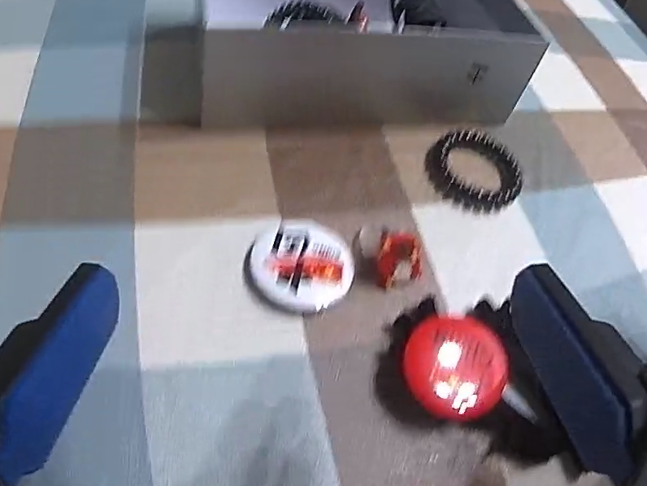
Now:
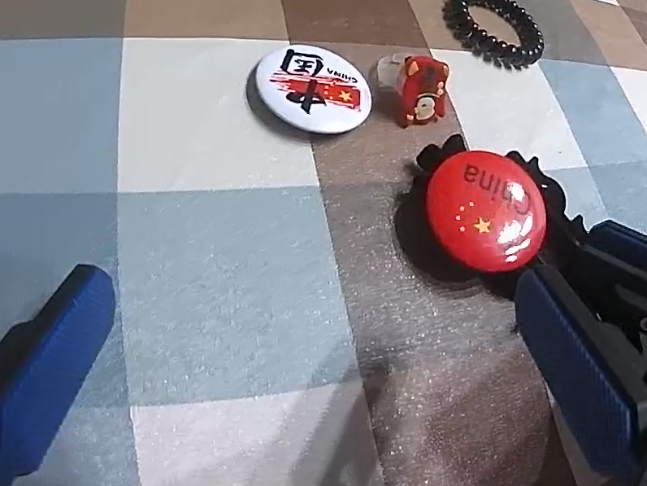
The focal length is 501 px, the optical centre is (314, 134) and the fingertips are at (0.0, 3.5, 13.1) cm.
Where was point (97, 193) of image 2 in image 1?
[123, 369]
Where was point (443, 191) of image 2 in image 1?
[417, 351]
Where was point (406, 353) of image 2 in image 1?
[385, 485]
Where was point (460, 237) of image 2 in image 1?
[431, 390]
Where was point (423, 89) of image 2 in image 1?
[399, 258]
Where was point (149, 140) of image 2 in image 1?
[164, 321]
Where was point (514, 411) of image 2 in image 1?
out of view
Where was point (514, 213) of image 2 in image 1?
[479, 366]
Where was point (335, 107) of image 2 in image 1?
[319, 284]
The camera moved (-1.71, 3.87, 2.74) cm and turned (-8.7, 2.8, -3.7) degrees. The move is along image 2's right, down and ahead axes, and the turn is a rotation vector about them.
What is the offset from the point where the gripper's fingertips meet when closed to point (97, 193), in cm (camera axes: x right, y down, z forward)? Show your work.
In image 1: (123, 369)
Lens distortion: too large to triangulate
Estimated depth ≈ 14.0 cm
Right of the camera ≈ -6.5 cm
Down from the camera ≈ 1.8 cm
Offset = (right, down, depth) - fingertips = (-6.5, 1.8, 14.0) - (0.0, 3.5, 13.1) = (-6.5, -1.7, 0.9) cm
Between the fingers? no
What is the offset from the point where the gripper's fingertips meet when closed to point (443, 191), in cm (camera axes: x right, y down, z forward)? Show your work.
In image 1: (417, 351)
Lens distortion: too large to triangulate
Estimated depth ≈ 15.3 cm
Right of the camera = (x - centre x) · depth / focal length = (443 - 314) · 15.3 / 501 = 3.9 cm
Down from the camera = (y - centre y) · depth / focal length = (191 - 134) · 15.3 / 501 = 1.7 cm
Offset = (right, down, depth) - fingertips = (3.9, 1.7, 15.3) - (0.0, 3.5, 13.1) = (3.9, -1.8, 2.2) cm
Between the fingers? no
